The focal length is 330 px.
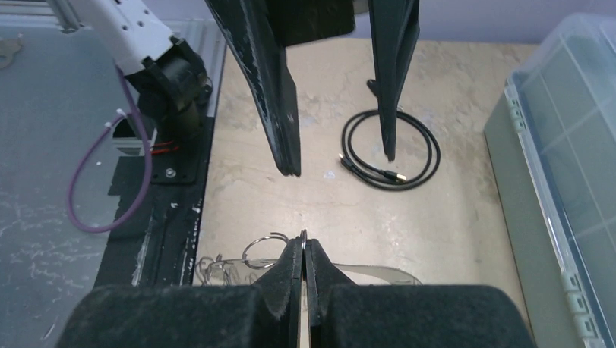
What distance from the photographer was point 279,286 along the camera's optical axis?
0.086 m

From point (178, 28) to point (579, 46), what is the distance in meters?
0.659

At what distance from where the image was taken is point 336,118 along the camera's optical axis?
0.561 m

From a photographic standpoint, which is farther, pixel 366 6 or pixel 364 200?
pixel 364 200

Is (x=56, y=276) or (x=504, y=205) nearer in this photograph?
(x=56, y=276)

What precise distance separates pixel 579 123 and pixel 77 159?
643mm

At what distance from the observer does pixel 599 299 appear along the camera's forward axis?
11.70 inches

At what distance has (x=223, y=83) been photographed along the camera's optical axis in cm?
59.0

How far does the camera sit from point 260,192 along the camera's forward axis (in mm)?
475

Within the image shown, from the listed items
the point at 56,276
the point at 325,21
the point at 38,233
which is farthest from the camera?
the point at 38,233

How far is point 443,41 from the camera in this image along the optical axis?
0.700 meters

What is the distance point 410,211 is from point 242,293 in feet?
1.527

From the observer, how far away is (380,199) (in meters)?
0.480

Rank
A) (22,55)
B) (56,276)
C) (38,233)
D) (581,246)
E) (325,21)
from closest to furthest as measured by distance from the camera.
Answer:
(325,21), (581,246), (56,276), (38,233), (22,55)

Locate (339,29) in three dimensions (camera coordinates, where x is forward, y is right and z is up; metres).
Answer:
(0.171, 0.016, 0.075)

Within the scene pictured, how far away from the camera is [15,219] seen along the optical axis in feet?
1.390

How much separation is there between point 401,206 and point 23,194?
1.716ft

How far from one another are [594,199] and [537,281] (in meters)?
0.118

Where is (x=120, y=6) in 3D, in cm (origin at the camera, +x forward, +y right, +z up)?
(35.4, -20.3, 18.2)

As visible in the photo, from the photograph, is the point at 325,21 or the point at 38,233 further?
the point at 38,233

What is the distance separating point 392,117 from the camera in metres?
0.129

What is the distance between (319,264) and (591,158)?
0.363m

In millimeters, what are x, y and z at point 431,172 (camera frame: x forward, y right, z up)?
(506, 189, 2)
